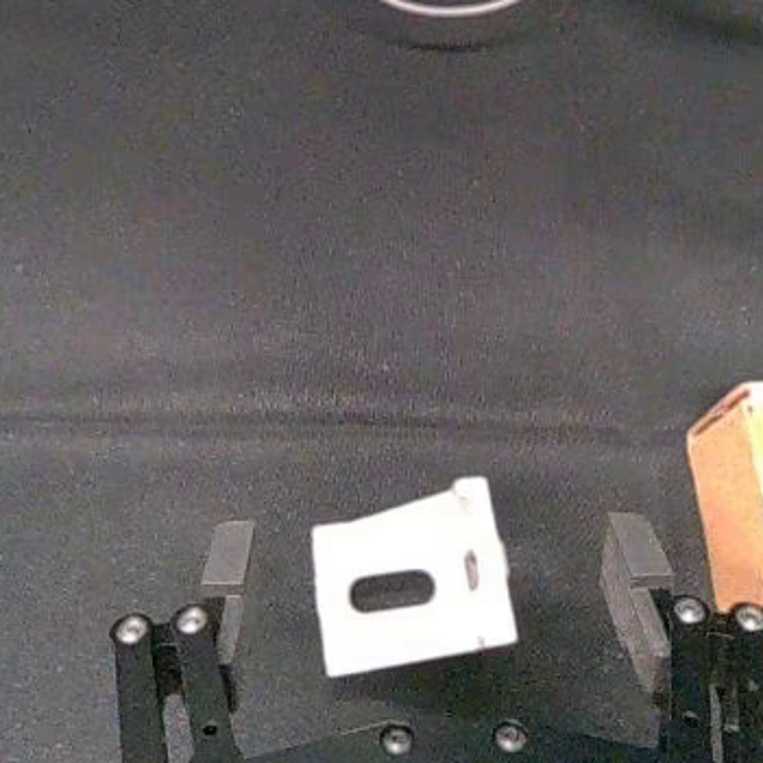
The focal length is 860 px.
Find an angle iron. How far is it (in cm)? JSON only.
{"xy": [413, 604], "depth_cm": 21.4}
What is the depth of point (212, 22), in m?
0.30
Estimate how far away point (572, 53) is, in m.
0.31
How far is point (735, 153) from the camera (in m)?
0.29
